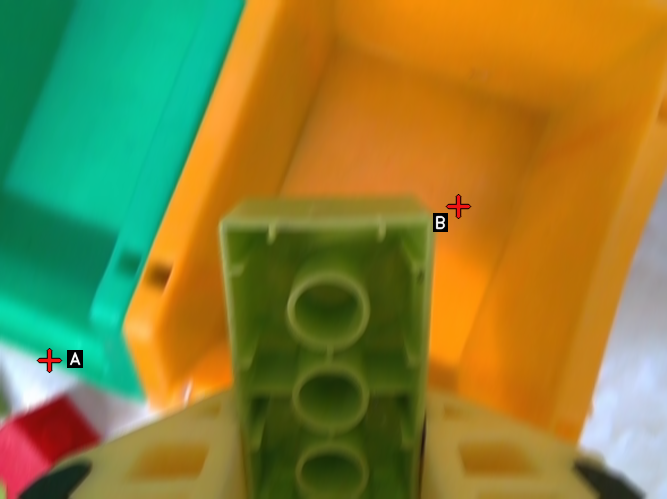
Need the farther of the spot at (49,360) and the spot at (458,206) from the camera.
spot at (458,206)

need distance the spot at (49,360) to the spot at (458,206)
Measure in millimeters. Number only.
173

